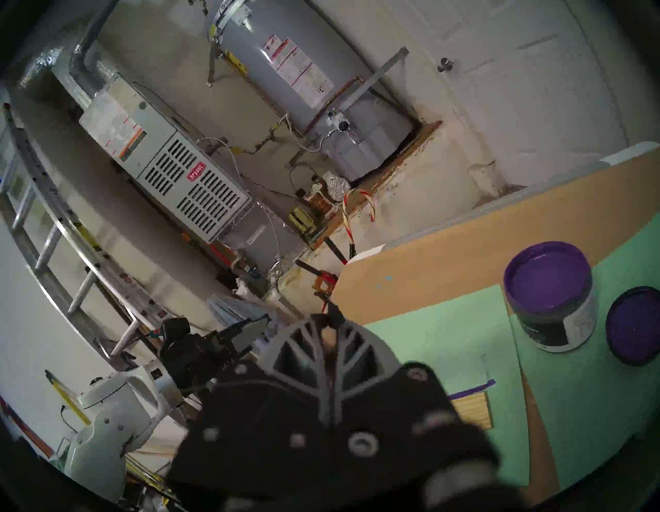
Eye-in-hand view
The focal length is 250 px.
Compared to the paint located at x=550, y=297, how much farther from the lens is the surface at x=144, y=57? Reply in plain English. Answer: The surface at x=144, y=57 is farther by 140.9cm.
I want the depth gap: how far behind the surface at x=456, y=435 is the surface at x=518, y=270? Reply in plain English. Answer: Roughly 16.0cm.
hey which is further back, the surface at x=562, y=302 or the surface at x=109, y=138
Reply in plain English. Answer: That's the surface at x=109, y=138.
